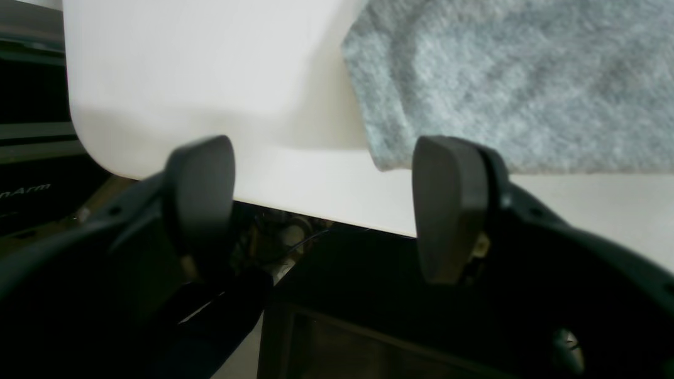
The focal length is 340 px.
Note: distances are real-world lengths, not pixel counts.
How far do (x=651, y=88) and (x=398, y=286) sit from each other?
19.39 inches

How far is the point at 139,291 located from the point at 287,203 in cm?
14.1

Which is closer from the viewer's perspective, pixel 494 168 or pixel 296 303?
pixel 494 168

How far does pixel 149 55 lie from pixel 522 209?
24.9cm

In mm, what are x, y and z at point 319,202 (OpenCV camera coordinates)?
(-11, 8, 207)

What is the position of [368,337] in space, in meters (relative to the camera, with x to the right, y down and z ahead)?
(0.047, 0.222, 0.521)

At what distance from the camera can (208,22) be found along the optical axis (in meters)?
0.21

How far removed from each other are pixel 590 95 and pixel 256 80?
0.571ft

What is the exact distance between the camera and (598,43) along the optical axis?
14.7 cm

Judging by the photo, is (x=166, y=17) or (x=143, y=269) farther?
(x=166, y=17)

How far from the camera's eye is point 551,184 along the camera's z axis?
0.548 feet

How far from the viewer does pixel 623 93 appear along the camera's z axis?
149mm

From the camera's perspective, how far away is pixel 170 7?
8.56 inches

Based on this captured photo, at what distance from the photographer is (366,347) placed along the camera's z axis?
1.723 feet

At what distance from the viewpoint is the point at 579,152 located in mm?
151

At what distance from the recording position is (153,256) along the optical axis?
76 millimetres

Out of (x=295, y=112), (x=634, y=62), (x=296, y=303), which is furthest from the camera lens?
(x=296, y=303)

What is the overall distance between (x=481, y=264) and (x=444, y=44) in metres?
0.12

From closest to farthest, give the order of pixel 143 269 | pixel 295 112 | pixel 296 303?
pixel 143 269
pixel 295 112
pixel 296 303

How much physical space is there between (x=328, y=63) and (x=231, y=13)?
0.07 m

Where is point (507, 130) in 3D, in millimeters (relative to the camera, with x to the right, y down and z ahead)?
(80, -28, 159)

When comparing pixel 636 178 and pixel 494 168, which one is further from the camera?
pixel 636 178

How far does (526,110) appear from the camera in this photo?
0.520ft
